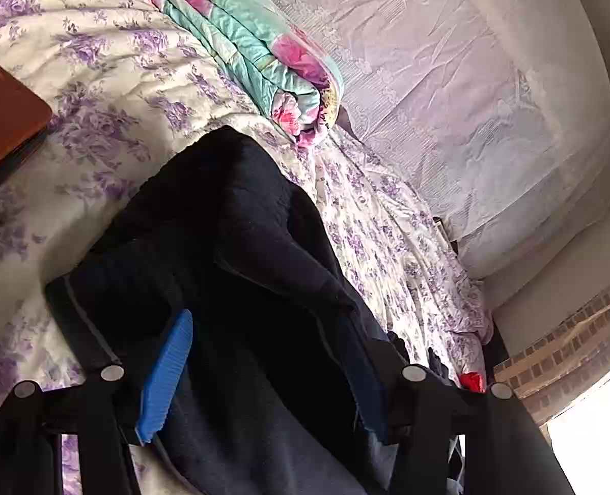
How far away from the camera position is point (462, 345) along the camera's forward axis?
93.4 cm

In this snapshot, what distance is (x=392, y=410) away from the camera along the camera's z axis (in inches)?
2.83

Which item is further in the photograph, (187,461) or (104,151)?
(104,151)

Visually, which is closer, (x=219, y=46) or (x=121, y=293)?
(x=121, y=293)

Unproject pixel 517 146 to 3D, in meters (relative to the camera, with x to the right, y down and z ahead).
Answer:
(0.694, -0.307, 0.800)

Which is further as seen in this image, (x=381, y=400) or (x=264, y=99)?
(x=264, y=99)

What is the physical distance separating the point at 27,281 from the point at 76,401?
2.18 inches

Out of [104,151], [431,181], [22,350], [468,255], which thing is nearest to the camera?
[22,350]

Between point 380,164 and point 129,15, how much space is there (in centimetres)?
71.9

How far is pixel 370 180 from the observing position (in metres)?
0.784

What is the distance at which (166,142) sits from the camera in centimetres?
20.0

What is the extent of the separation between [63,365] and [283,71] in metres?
0.444

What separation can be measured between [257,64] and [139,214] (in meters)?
0.360

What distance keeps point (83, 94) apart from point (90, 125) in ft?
0.099

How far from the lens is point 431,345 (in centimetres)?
62.1

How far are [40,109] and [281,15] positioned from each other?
603mm

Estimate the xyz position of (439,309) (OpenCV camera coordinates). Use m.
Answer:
(0.408, 0.186, 0.870)

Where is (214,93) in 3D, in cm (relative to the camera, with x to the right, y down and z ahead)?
(-10.1, -17.9, 32.2)

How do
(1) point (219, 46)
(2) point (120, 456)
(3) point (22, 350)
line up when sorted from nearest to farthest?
(2) point (120, 456)
(3) point (22, 350)
(1) point (219, 46)

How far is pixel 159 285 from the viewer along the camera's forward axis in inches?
4.67

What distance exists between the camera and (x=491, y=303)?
1.122m

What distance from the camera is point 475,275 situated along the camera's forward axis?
105.4 centimetres

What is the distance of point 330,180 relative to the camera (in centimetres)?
56.8
